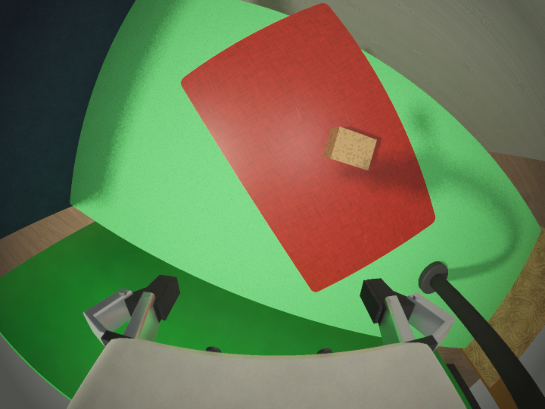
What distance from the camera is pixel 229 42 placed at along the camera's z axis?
35.5 centimetres

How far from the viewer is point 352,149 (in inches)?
13.52

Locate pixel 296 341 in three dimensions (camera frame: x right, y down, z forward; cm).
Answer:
(6.9, 39.7, 58.3)

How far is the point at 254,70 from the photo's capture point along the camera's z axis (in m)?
0.369

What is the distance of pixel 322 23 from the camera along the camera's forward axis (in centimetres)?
33.8

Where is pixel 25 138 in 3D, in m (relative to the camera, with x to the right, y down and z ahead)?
(-0.470, -0.124, 0.238)

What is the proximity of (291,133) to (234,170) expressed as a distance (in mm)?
124

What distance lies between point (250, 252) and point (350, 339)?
0.525 meters

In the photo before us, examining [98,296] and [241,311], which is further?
[241,311]

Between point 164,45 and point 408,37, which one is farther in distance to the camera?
point 408,37

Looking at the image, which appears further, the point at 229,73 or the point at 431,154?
the point at 431,154

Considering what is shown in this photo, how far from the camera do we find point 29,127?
0.780ft

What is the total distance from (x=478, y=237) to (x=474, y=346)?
0.565 m

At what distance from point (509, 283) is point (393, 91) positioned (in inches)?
34.10

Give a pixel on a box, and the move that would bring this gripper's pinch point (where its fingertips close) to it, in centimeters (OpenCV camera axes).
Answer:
(350, 148), offset (12.5, -13.7, 22.4)

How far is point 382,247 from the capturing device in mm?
457

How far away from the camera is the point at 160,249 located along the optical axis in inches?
18.52

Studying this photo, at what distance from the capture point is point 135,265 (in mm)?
568
